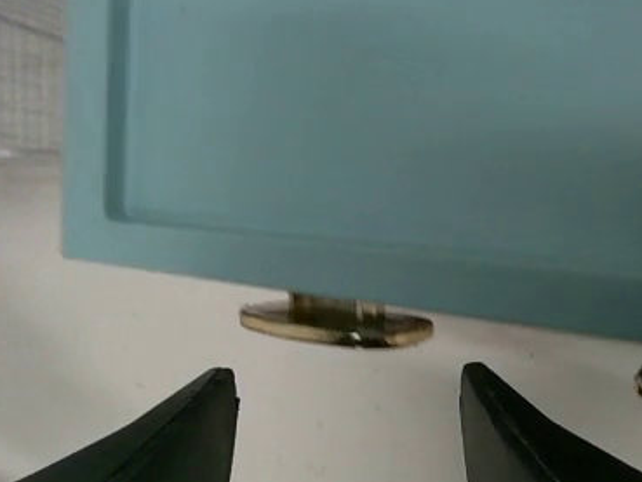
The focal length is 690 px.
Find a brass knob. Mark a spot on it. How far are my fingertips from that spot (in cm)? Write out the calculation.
Where the fingertips would meet: at (348, 379), depth ≈ 14.9 cm
Brass knob: at (334, 322), depth ≈ 12.9 cm
Ahead = object depth - fingertip depth = 12.9 - 14.9 = -2.0 cm
Right of the fingertips ≈ -0.2 cm
Down from the fingertips ≈ -1.3 cm
Total distance = √(ahead² + right² + down²) = √((-2.0)² + (-0.2)² + (-1.3)²) = 2.4 cm
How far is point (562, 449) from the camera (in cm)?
9.5
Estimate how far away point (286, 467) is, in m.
0.298
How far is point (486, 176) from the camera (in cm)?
8.6
